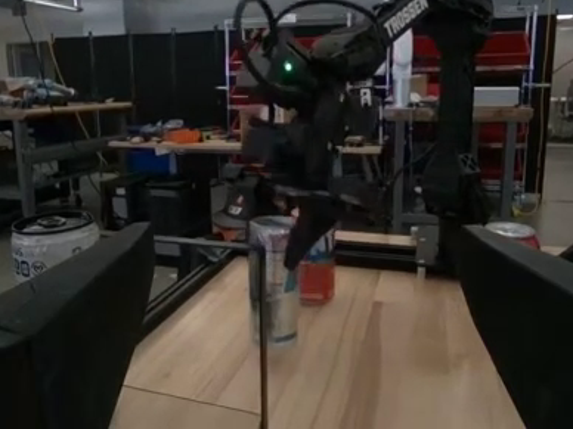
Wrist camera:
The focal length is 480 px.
Operator: Would you say the white can at pixel (56, 235) is less than 60 cm from the gripper's fingertips? (yes/no)
Robot: yes
